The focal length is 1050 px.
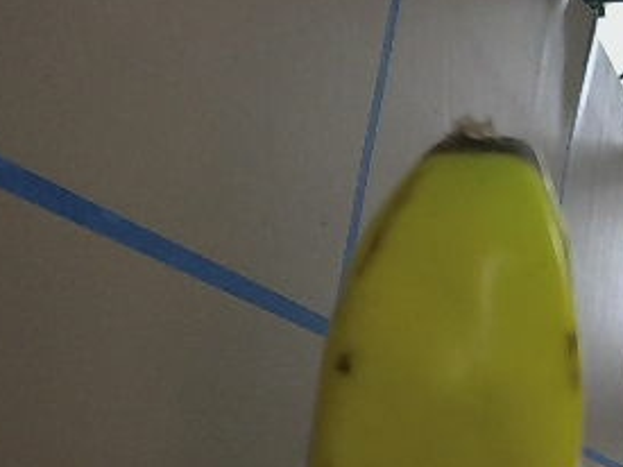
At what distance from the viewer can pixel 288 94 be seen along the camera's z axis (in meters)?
0.518

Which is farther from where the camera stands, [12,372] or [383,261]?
[12,372]

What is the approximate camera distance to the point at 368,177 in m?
0.604

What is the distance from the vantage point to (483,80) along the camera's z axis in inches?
29.86

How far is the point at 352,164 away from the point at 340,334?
0.455m

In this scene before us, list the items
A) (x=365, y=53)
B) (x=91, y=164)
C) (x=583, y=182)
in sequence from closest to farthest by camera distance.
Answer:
(x=91, y=164)
(x=365, y=53)
(x=583, y=182)

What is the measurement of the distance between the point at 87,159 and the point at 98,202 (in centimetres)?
1.8

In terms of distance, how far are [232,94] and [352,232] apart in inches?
5.70

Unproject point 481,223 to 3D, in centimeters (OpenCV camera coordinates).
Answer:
(2.2, -0.1, 13.4)

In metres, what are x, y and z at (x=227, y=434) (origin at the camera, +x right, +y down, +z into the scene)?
(-0.038, 0.092, 0.491)

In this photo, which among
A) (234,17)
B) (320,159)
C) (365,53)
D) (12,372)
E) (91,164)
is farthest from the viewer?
(365,53)

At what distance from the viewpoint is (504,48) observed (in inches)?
31.27

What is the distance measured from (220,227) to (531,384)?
353mm

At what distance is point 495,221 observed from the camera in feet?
0.441

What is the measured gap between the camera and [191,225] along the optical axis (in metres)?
0.455

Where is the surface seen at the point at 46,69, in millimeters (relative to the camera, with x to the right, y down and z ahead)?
(-94, -58, 371)

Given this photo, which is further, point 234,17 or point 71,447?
point 234,17

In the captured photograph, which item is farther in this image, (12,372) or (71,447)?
(71,447)

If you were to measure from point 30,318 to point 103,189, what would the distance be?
5.8 centimetres

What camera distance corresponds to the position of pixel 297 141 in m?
0.530

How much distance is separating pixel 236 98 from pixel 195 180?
48 mm

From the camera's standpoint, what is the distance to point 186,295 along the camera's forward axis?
0.455m

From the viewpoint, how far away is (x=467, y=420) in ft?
0.409
